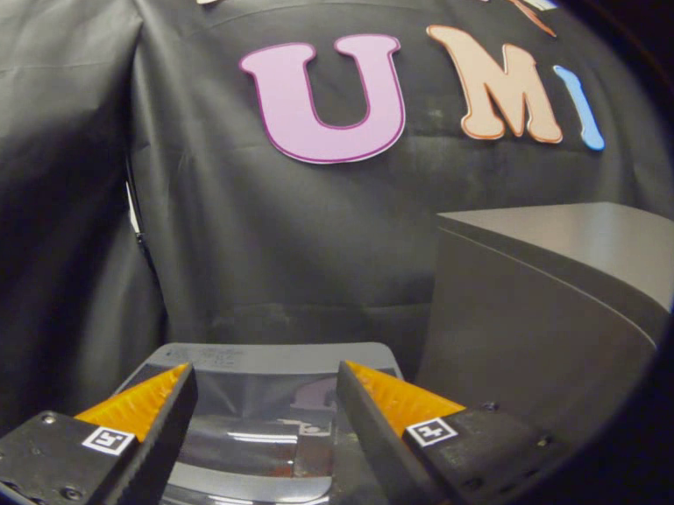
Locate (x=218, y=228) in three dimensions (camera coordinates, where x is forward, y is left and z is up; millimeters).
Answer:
(366, 160, 38)

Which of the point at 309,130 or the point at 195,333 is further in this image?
the point at 195,333

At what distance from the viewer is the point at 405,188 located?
34.6cm

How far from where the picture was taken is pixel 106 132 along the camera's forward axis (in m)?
0.28

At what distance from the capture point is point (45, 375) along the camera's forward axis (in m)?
0.18

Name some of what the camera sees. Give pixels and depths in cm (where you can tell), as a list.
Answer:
- grey cabinet (542, 309)
- washing machine (262, 485)
- small square marker (109, 440): 4.6 cm

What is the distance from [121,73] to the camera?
25.6 centimetres

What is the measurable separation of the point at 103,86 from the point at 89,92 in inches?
0.98

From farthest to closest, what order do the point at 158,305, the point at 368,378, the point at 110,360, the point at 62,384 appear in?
1. the point at 158,305
2. the point at 110,360
3. the point at 62,384
4. the point at 368,378

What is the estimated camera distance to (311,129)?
1.041 feet

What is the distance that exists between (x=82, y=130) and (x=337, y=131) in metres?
0.35

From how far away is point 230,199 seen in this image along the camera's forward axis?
0.36 metres

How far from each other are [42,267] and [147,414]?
32.4cm

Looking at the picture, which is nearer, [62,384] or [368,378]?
[368,378]

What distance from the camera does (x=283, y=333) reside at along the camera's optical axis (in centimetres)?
39.7

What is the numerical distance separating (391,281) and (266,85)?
0.33 metres

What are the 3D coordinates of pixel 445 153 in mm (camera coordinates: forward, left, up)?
(333, -147, 142)

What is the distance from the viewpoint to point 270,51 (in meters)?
0.27
